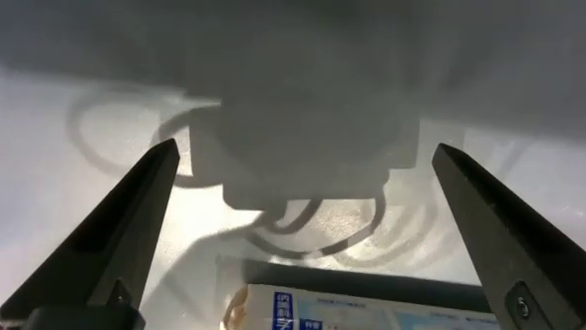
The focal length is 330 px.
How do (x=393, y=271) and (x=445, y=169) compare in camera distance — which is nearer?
(x=445, y=169)

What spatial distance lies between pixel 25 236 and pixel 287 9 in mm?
171

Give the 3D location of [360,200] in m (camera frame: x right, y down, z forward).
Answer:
(0.032, 0.017, 0.157)

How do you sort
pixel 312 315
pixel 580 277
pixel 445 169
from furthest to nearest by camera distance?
pixel 312 315, pixel 445 169, pixel 580 277

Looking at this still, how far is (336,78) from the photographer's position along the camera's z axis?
14.0 centimetres

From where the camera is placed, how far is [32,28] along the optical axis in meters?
0.131

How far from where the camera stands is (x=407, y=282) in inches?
6.83

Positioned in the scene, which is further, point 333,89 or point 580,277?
point 333,89

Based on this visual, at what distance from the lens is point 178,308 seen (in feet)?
0.596

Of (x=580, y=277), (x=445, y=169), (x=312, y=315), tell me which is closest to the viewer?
(x=580, y=277)

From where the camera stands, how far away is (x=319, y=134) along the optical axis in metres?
0.147

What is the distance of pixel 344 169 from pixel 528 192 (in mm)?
87

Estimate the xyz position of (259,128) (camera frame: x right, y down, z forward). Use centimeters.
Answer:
(-1.5, -1.6, 14.6)

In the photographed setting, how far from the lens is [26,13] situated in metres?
0.130

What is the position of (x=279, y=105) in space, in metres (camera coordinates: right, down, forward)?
(-0.006, -0.026, 0.142)

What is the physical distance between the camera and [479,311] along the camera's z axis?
178 mm

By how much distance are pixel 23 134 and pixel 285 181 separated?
0.121m

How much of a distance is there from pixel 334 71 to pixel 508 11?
0.235 ft

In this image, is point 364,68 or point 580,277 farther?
point 364,68

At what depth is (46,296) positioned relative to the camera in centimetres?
6.5

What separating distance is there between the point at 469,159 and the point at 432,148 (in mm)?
37

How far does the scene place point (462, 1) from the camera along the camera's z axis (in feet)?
0.434

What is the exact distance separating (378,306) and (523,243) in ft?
0.341
